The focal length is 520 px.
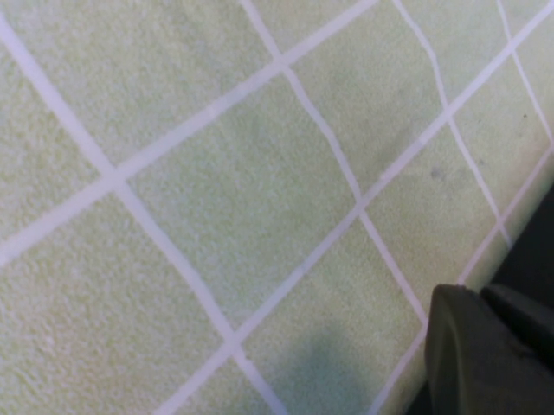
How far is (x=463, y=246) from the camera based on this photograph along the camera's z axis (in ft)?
0.50

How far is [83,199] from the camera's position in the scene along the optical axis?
8.9 centimetres

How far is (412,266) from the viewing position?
0.456 feet

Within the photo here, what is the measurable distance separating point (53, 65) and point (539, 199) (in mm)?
158

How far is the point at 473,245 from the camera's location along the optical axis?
0.16 m

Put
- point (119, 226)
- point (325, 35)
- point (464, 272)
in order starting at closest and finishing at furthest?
point (119, 226) → point (325, 35) → point (464, 272)

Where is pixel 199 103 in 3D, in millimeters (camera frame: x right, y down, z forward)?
(-15, -22, 104)

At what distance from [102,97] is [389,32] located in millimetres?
81

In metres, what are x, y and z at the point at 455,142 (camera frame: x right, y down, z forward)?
(0.053, -0.021, 0.155)

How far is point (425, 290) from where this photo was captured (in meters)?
0.14

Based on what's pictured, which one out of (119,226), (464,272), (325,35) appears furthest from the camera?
(464,272)

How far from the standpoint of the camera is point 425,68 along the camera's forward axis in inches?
5.80

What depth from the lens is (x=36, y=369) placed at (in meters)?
0.08

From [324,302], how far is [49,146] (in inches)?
2.61

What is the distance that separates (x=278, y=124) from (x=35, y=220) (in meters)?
0.05

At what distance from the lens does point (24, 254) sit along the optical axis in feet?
0.27

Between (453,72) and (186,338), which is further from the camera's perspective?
(453,72)

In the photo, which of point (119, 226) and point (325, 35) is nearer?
point (119, 226)

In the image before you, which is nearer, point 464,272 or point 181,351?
point 181,351

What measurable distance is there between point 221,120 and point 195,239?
25 millimetres

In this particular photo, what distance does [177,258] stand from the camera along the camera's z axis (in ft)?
0.32

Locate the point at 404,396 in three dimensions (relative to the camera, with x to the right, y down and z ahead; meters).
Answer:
(0.033, 0.046, 0.133)

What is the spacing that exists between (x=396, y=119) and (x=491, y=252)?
5.5cm
